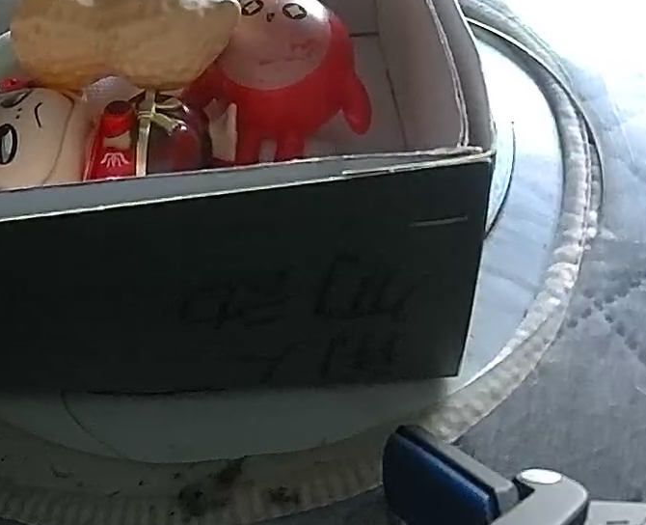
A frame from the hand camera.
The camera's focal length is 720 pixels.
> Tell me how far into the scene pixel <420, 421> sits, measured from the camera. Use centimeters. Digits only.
17.4
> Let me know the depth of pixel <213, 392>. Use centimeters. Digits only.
18.3
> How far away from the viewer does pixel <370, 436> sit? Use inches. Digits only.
6.8
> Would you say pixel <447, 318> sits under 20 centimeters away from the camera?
yes
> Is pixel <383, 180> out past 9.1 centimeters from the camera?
yes
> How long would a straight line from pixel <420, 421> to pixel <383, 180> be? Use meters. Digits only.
0.068
